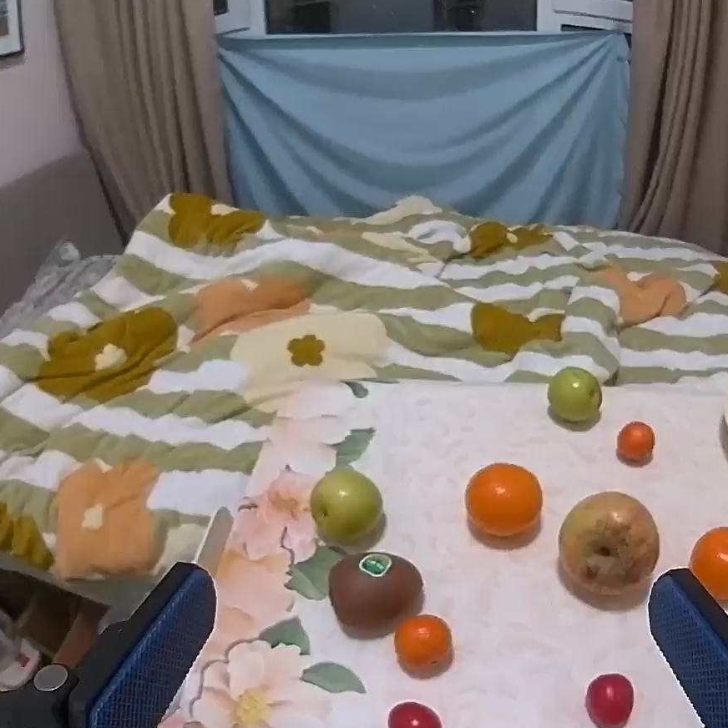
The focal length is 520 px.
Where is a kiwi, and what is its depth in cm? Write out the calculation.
Location: (374, 588)
Endpoints: (330, 601), (423, 587)
Size in the image = √((423 − 330)² + (601 − 587)²) = 94 px
True size ≈ 6.3 cm
Distance = focal length × true size / size in the image = 520 × 6.3 / 94 = 34.9 cm
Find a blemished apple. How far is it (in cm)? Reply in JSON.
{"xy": [608, 546], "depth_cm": 32.3}
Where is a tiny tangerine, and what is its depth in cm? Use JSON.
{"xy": [635, 442], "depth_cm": 43.4}
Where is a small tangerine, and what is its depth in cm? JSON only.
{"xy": [424, 644], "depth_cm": 29.6}
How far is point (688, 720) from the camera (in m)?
0.266
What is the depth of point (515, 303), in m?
1.043
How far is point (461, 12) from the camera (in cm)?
120.2
